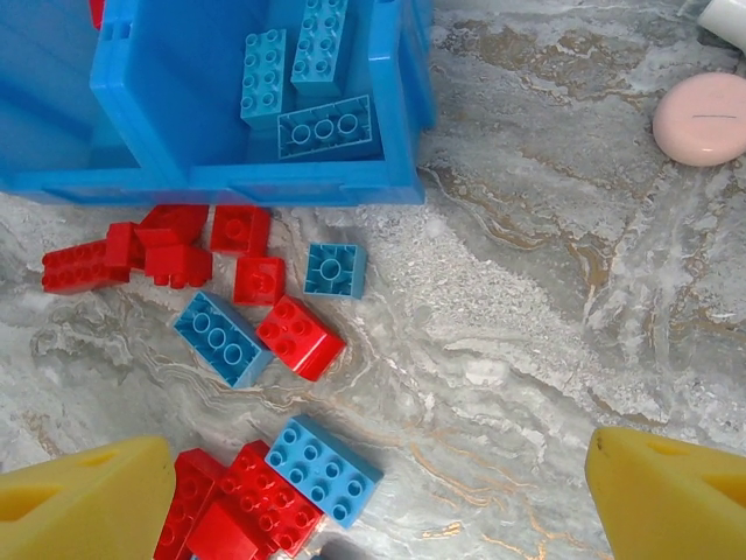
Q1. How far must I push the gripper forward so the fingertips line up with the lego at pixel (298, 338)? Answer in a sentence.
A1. The fingertips would draw level with the lego at pixel (298, 338) after a forward move of 6.6 in.

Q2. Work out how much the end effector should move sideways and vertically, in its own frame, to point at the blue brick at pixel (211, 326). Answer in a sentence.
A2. The sideways and vertical offset from the gripper's axis to the blue brick at pixel (211, 326) is 4.2 in to the left and 3.2 in down.

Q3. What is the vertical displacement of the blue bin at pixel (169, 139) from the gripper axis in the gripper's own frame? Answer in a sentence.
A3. To bring the jaws onto the blue bin at pixel (169, 139) vertically in the wrist view, the gripper should travel 1.4 in up.

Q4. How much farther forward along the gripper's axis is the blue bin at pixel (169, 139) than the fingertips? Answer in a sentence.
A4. In the gripper's forward direction, the gap from the tips to the blue bin at pixel (169, 139) measures 7.8 in.

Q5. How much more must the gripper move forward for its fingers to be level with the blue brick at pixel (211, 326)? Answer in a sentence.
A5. The forward offset of the blue brick at pixel (211, 326) from the gripper's fingertips along the approach axis is 7.3 in.

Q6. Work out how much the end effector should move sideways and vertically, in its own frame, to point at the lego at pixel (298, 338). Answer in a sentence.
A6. To line the gripper up with the lego at pixel (298, 338) in its own frame, it should move 1.8 in to the left and 3.1 in down.

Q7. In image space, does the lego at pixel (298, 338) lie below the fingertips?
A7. No.

